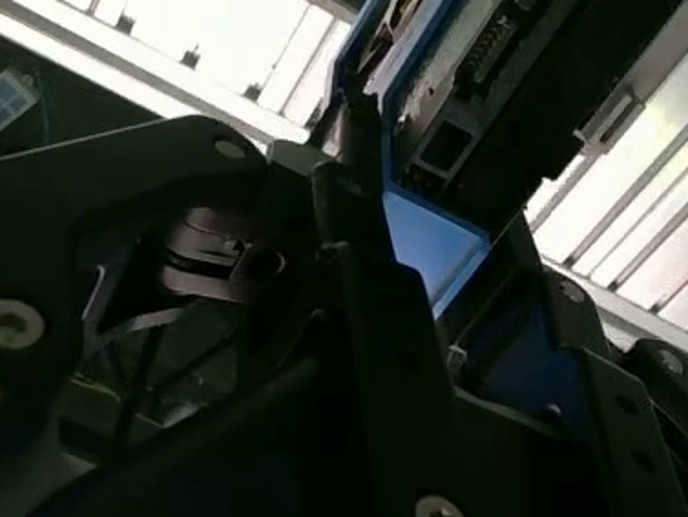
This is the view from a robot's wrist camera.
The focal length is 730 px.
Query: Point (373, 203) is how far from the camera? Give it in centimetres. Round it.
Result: 11 cm
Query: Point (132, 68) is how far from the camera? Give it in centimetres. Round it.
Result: 42 cm
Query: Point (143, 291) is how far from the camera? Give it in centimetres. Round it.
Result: 10 cm
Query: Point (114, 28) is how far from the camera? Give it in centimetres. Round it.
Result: 40 cm
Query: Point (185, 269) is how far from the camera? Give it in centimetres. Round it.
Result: 11 cm
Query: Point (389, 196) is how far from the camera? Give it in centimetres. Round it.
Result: 12 cm
